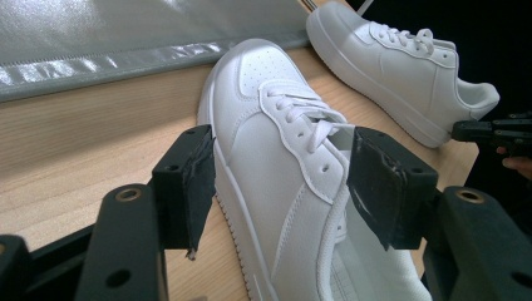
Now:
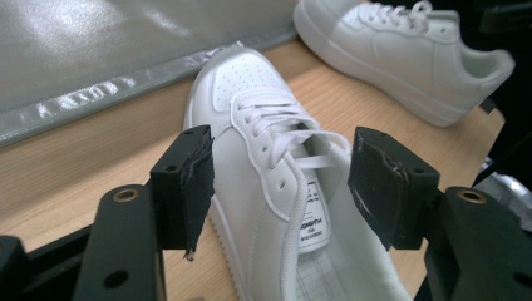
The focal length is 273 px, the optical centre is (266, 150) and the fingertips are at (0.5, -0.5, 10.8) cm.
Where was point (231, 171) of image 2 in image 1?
[260, 154]
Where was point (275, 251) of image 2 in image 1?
[313, 235]
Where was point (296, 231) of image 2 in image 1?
[339, 215]
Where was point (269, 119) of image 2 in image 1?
[301, 109]
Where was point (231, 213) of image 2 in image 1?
[254, 199]
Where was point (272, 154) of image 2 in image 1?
[315, 139]
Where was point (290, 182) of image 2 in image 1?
[335, 166]
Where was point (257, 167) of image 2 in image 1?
[293, 151]
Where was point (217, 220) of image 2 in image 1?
[234, 206]
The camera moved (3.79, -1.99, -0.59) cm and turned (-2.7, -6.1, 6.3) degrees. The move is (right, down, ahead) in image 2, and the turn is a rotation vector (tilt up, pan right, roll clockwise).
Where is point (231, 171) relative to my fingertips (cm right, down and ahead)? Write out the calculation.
Same point in image 1: (260, 154)
Lens distortion: small
Without the rotation = (260, 154) rotated by (2.7, 6.1, -6.3) degrees = (289, 140)
Parallax in x = 289 - 231 = 58 px
Pixels from centre = 289 - 266 = 23 px
Depth = (focal length * move right - pixels from centre * move ahead) / parallax = (273 * 3.79 - 23 * (-0.59)) / 58 = (1034.67 - (-13.57)) / 58 = 1048.24 / 58 = 18.1 cm
Right of the camera = (x - centre x) * depth / focal length = (231 - 266) * 18.1 / 273 = -2.3 cm
Down from the camera = (y - centre y) * depth / focal length = (171 - 150) * 18.1 / 273 = 1.4 cm
From the fingertips = (right, down, depth) - fingertips = (-2.3, 1.4, 18.1) - (0.5, -0.5, 10.8) = (-2.8, 1.9, 7.3) cm
Would the fingertips close on that exact spot? no
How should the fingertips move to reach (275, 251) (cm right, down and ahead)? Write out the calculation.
Same point in image 1: (313, 235)
Lens distortion: small
Without the rotation = (313, 235) rotated by (2.7, 6.1, -6.3) degrees = (351, 216)
Parallax in x = 351 - 275 = 76 px
Pixels from centre = 351 - 266 = 85 px
Depth = (focal length * move right - pixels from centre * move ahead) / parallax = (273 * 3.79 - 85 * (-0.59)) / 76 = (1034.67 - (-50.15)) / 76 = 1084.82 / 76 = 14.3 cm
Right of the camera = (x - centre x) * depth / focal length = (275 - 266) * 14.3 / 273 = 0.5 cm
Down from the camera = (y - centre y) * depth / focal length = (251 - 150) * 14.3 / 273 = 5.3 cm
From the fingertips = (right, down, depth) - fingertips = (0.5, 5.3, 14.3) - (0.5, -0.5, 10.8) = (0.0, 5.8, 3.5) cm
Would the fingertips close on that exact spot? no
